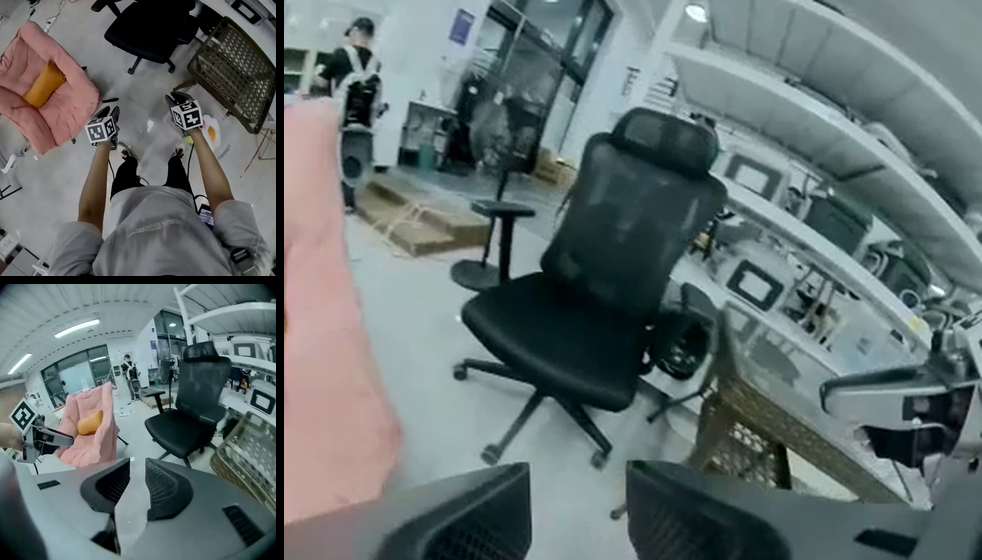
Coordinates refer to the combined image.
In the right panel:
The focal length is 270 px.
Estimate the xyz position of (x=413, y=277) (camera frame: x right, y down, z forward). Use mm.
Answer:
(-1223, -59, 1246)

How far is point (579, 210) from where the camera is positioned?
94.0cm

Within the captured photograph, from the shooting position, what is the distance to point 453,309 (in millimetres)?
1186

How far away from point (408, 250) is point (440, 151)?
2.47 m

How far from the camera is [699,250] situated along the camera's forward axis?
1833mm

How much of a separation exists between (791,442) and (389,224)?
7.885 ft

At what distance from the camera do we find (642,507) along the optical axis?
77mm

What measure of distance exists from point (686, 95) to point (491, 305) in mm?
1420

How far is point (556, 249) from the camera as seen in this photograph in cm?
95.5

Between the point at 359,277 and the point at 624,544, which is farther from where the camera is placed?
the point at 359,277

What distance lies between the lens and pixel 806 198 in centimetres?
108.2

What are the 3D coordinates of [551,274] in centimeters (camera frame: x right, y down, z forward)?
(-29.7, -2.5, 96.9)

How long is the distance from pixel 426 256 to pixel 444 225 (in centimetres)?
34.1

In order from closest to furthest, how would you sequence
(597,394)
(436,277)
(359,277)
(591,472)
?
1. (597,394)
2. (591,472)
3. (359,277)
4. (436,277)

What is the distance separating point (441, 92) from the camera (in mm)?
2718

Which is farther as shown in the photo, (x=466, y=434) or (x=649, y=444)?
(x=649, y=444)

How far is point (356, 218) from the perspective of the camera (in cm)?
150.2
